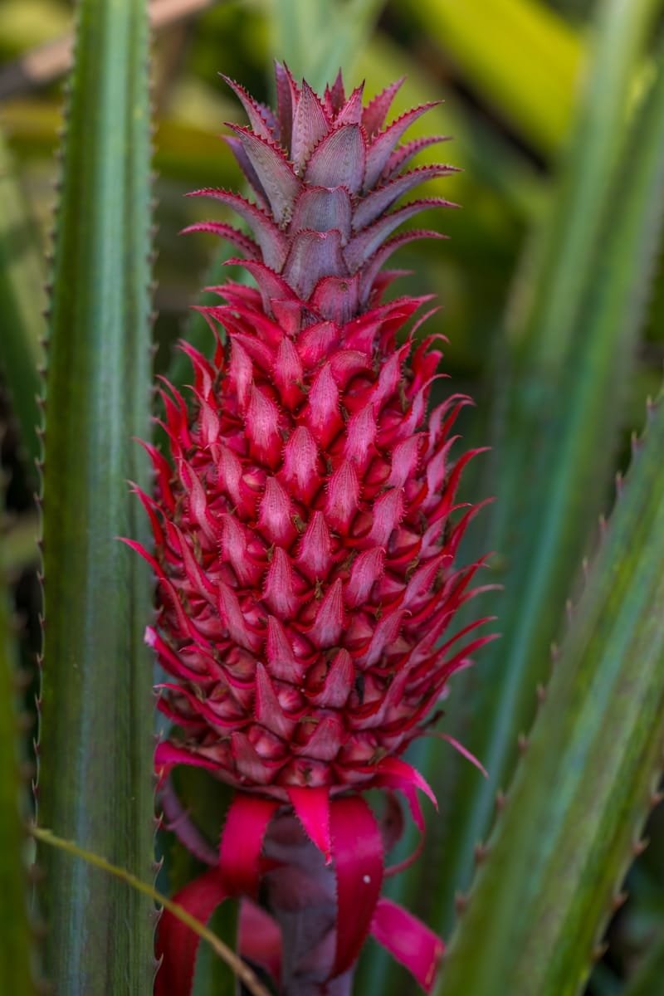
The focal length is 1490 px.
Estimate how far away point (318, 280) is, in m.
0.393
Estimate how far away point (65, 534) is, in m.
0.414
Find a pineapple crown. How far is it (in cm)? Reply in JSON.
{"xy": [323, 196], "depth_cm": 38.8}
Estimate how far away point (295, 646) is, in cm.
39.0
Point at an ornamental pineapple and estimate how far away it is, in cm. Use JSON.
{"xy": [309, 477], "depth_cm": 38.8}
